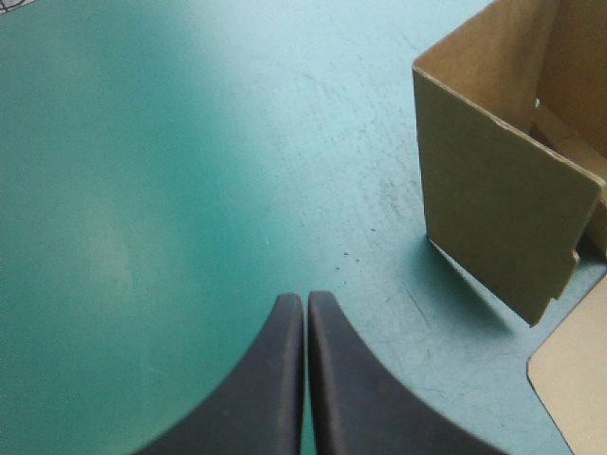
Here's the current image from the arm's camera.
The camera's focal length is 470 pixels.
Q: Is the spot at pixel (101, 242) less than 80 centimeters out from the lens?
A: yes
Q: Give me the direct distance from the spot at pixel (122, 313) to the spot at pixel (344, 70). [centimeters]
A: 29.0
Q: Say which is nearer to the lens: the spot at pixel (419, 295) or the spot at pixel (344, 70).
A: spot at pixel (419, 295)
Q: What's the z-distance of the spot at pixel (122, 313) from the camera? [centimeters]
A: 37.8
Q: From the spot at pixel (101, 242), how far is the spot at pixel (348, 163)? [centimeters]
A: 22.3
